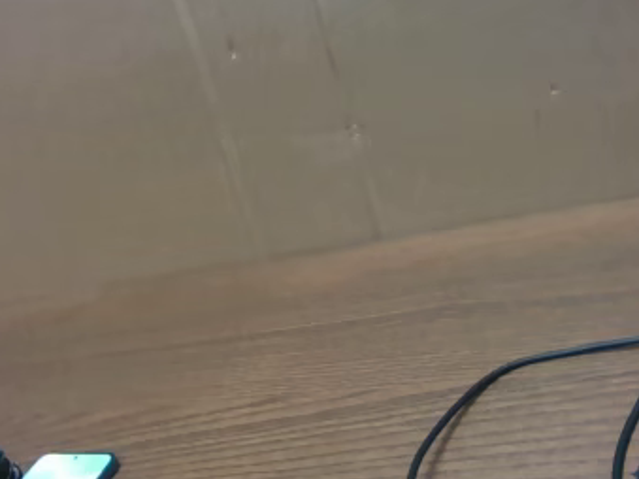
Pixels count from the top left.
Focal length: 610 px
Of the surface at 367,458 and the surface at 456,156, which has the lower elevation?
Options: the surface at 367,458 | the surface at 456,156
the surface at 367,458
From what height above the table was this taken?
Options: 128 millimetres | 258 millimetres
258 millimetres
